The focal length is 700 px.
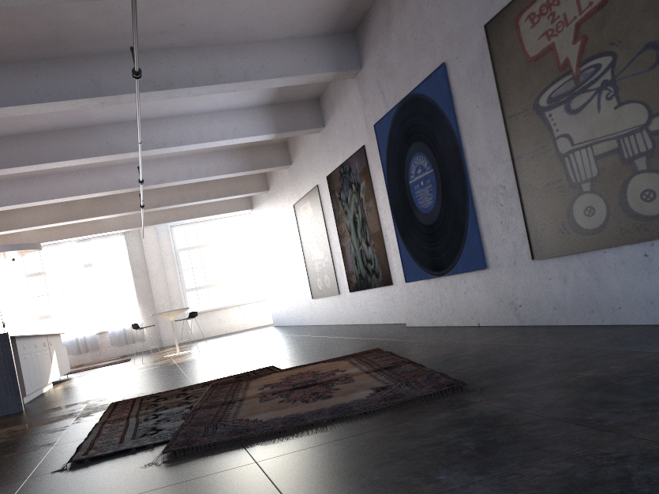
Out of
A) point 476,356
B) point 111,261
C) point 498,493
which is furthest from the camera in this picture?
point 111,261

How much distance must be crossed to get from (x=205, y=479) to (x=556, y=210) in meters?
3.79

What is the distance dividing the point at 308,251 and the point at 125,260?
30.8 ft

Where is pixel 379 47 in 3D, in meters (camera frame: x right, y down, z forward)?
(0.61, -2.43, 8.64)

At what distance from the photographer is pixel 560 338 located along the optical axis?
198 inches

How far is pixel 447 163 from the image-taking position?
289 inches

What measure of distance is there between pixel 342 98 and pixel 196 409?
277 inches

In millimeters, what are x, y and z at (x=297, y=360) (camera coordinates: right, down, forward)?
(-345, 1246, 7654)

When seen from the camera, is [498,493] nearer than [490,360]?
Yes

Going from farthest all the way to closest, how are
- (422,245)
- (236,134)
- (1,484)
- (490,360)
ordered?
1. (236,134)
2. (422,245)
3. (490,360)
4. (1,484)

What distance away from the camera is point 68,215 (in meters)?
16.5

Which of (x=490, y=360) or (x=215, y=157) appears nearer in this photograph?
(x=490, y=360)

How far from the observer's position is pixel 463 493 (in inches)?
80.4

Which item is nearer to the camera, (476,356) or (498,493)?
(498,493)

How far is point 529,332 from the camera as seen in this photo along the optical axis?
18.9 feet

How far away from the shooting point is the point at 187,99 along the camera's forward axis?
426 inches

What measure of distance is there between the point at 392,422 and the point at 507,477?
1207 mm

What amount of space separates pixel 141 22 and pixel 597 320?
5708mm

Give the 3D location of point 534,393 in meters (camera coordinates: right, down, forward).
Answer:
(0.98, 0.70, 3.27)

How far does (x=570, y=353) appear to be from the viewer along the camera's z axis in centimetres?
425

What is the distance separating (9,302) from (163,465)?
1981cm

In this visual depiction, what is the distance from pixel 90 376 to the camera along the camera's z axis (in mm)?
13124

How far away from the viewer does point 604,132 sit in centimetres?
490
